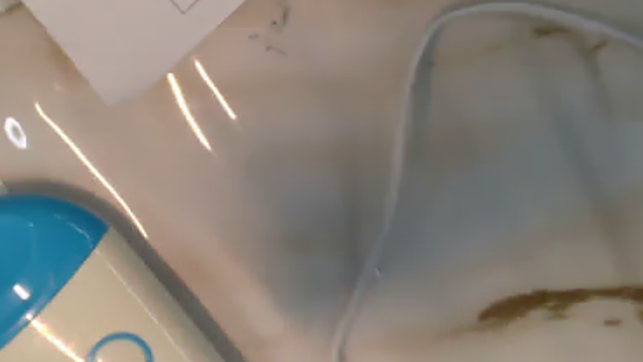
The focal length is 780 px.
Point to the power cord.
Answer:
(404,133)

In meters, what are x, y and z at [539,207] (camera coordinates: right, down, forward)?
(0.091, 0.012, 0.345)

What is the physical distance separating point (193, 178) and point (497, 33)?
5.38 inches

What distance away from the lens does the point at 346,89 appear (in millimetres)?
326

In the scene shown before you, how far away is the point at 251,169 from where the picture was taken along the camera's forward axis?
328 millimetres

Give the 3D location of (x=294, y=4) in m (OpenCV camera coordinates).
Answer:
(-0.011, -0.070, 0.316)

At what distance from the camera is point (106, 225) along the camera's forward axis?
0.318 meters

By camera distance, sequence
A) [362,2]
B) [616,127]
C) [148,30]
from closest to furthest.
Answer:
[148,30], [362,2], [616,127]

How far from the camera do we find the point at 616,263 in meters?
0.353

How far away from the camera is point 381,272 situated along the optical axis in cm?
34.3

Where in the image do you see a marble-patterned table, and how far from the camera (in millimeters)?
(576,133), 340 millimeters

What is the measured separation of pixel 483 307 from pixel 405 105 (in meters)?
0.096

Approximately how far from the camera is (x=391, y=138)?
0.332 m

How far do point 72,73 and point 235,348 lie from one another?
0.137 m

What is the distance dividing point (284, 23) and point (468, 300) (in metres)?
0.143

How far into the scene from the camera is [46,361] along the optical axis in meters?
0.308

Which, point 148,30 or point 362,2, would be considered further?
point 362,2

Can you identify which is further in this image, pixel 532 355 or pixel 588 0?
pixel 532 355

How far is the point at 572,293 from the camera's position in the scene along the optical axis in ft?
1.162
